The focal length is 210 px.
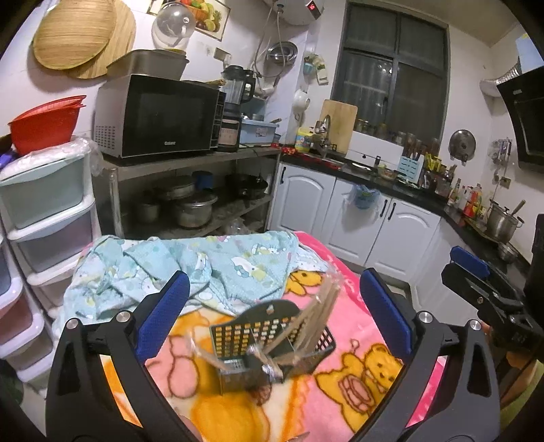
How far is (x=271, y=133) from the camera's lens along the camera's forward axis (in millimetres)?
1348

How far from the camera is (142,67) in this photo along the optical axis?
422mm

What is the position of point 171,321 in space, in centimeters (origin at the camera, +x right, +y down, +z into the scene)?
(-4.8, 5.0, 8.3)

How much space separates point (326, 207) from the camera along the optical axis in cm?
145.2

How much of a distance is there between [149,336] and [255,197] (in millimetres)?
1373

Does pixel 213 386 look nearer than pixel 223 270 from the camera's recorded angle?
Yes

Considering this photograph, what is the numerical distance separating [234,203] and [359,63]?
1864 mm

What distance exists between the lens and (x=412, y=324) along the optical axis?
61mm

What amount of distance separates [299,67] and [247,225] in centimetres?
137.8

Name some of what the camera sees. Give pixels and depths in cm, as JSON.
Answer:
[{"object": "crumpled light-blue cloth", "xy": [190, 269], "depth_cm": 43.6}, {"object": "pink cartoon blanket", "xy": [357, 381], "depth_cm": 28.8}, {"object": "chopsticks", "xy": [316, 316], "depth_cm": 29.4}, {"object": "black perforated utensil holder", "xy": [272, 337], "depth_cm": 31.0}, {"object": "microwave", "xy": [156, 116], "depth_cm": 53.5}]

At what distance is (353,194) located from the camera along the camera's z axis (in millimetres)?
1335

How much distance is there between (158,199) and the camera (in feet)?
2.922

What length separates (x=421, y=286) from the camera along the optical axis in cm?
112.6

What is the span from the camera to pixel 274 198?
5.240 ft

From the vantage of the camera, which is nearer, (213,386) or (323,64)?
(213,386)

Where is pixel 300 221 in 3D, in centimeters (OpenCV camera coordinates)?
(21.8, 3.3, 158.1)

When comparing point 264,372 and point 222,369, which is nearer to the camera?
point 222,369

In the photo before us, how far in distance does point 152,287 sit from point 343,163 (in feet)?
5.562
